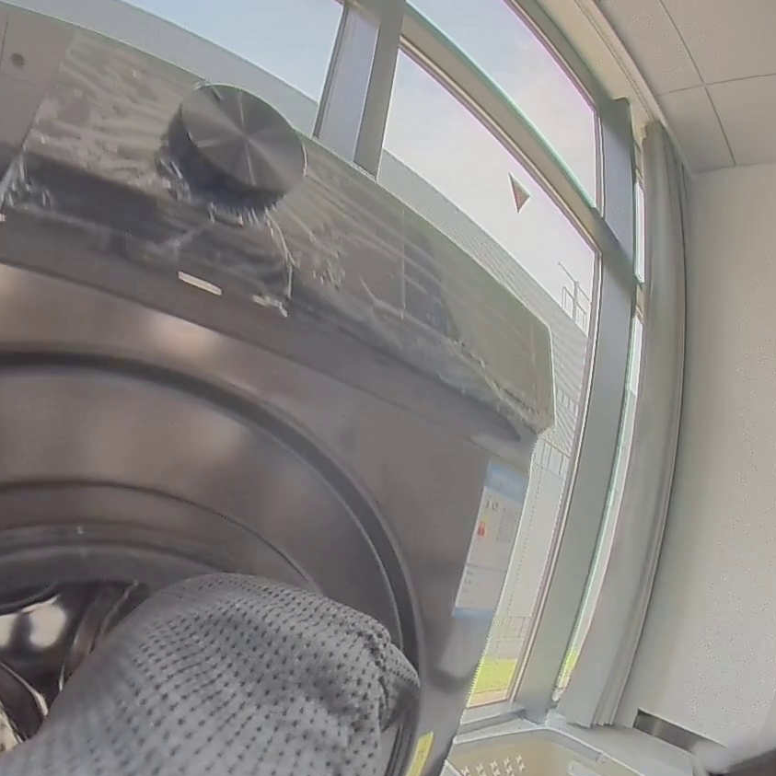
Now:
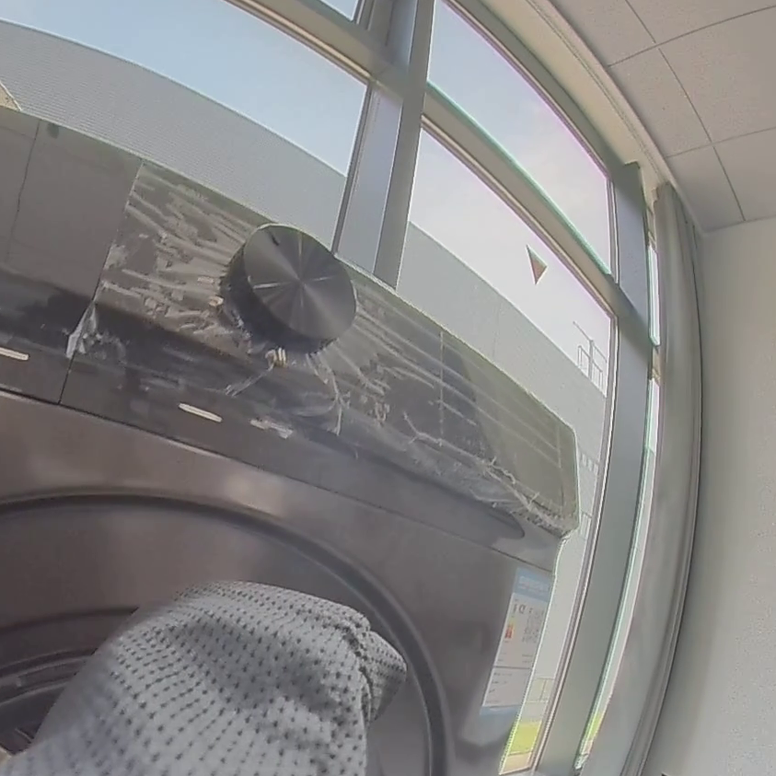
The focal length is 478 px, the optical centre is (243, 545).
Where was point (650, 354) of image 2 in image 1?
[634, 291]
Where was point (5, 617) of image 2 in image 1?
out of view
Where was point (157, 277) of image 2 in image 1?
[91, 129]
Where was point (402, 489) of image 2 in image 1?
[362, 361]
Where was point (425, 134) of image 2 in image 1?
[405, 56]
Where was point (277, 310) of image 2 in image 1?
[220, 163]
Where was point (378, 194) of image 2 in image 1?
[353, 114]
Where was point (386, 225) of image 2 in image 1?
[360, 142]
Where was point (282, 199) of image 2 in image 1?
hidden
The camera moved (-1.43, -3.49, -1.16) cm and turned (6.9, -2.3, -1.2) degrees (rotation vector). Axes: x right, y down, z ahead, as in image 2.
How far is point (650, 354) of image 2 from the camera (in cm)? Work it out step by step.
In image 1: (634, 291)
Lens distortion: too large to triangulate
Depth by eye ≈ 171.1 cm
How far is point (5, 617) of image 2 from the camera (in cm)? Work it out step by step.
In image 1: out of view, so can't triangulate
Depth by eye ≈ 18.1 cm
